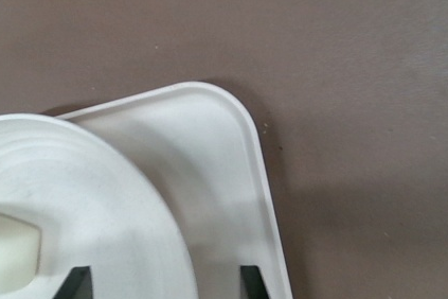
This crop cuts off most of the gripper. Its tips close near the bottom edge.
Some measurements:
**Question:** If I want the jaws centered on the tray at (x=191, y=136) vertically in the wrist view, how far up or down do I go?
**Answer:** Up 5.3 centimetres

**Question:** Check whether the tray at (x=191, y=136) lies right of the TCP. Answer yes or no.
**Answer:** Yes

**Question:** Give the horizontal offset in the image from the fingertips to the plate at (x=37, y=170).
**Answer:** Left 7.4 centimetres

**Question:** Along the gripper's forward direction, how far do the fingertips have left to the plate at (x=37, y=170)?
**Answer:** Approximately 6.6 centimetres

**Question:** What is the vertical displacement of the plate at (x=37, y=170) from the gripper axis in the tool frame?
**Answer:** Up 3.3 centimetres

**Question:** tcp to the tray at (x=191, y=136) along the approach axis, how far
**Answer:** Approximately 5.6 centimetres

